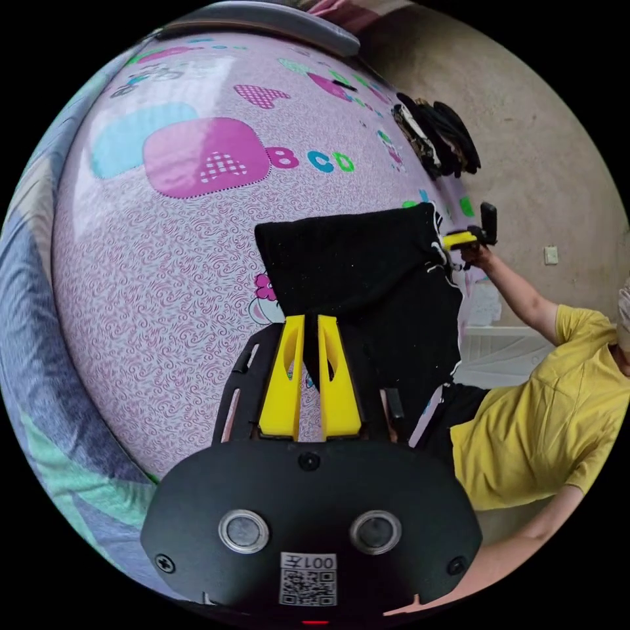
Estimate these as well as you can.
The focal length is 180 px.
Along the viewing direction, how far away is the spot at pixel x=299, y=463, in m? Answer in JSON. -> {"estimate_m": 0.046}
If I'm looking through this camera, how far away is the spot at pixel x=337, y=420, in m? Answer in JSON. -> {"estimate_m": 0.065}
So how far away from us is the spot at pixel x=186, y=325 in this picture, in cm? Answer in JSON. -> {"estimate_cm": 13.6}
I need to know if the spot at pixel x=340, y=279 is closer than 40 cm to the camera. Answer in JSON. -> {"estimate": true}
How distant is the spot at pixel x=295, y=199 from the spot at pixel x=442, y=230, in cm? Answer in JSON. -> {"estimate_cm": 58.2}
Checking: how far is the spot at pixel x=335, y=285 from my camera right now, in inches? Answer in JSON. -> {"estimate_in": 8.7}
